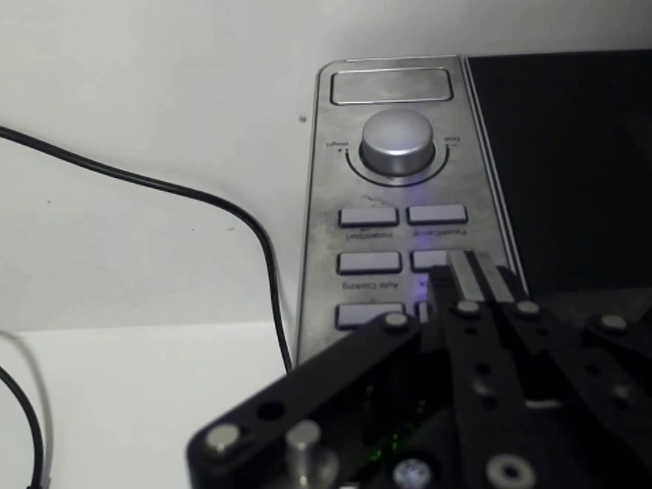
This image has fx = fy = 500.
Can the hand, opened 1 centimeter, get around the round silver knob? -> No.
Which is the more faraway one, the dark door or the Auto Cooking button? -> dark door
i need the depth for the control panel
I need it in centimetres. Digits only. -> 20.3
